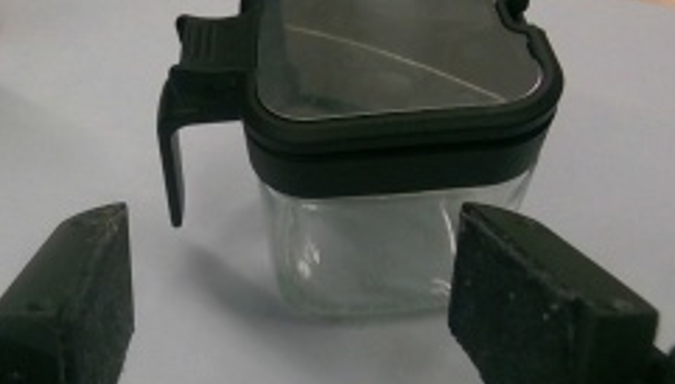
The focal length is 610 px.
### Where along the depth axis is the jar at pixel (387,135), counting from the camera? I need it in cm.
13.3 centimeters

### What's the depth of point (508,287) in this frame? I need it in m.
0.090 meters

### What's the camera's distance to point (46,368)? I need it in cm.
6.4 centimeters

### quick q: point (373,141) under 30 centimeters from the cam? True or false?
true

